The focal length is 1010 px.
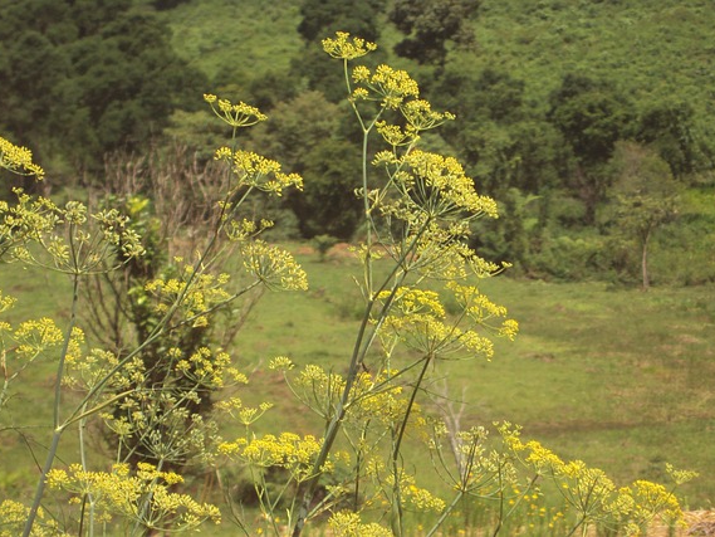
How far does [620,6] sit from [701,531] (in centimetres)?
5017

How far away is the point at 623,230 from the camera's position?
32427mm

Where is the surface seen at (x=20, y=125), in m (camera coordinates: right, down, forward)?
(-13.68, -5.82, 40.82)

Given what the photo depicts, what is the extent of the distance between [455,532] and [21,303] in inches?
743

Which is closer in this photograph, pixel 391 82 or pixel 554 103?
pixel 391 82

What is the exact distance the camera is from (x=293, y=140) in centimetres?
3941

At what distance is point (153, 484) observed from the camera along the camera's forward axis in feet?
9.48

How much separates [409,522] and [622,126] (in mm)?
33033

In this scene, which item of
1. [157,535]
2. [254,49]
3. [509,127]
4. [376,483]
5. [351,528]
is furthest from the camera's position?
[254,49]

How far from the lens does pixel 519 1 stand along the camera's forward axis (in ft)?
187

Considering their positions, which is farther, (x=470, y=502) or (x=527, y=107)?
(x=527, y=107)

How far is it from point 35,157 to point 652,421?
28579 mm

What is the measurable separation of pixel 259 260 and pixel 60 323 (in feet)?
64.7

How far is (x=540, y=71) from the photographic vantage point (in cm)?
4853

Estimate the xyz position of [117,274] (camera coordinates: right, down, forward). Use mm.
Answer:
(-2496, 65, 10460)

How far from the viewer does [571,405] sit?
59.3 feet

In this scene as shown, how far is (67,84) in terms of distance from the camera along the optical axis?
4209cm

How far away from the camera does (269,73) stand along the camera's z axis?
44.0 m

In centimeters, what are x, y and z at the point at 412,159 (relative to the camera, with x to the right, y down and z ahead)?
(16, -31, 286)

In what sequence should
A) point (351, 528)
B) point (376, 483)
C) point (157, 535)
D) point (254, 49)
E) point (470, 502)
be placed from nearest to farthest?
point (351, 528) → point (376, 483) → point (470, 502) → point (157, 535) → point (254, 49)

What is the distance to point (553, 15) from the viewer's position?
54.4 m

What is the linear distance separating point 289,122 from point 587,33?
67.0ft

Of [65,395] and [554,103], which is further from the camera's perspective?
[554,103]
